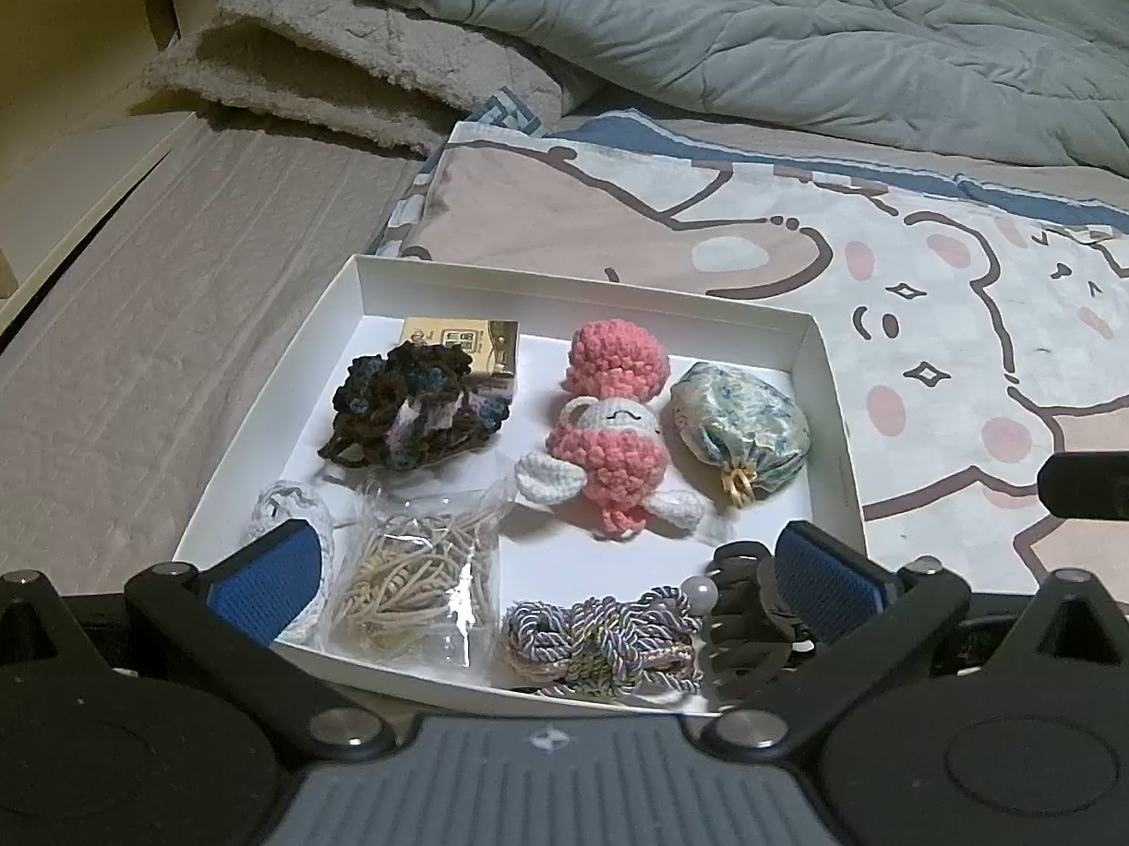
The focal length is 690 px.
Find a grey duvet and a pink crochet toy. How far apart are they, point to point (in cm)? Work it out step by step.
Grey duvet: pixel (946, 40), depth ~ 78.7 cm
Pink crochet toy: pixel (603, 452), depth ~ 33.6 cm
Offset across the image ~ 74.7 cm
Depth offset = 78.7 - 33.6 = 45.1 cm
Distance = sqrt(offset across the image**2 + depth offset**2) = sqrt(74.7**2 + 45.1**2) = 87.3 cm
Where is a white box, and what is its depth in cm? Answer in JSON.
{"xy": [551, 556], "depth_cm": 34.3}
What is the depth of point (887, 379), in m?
0.442
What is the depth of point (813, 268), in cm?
53.1
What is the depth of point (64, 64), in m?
0.708
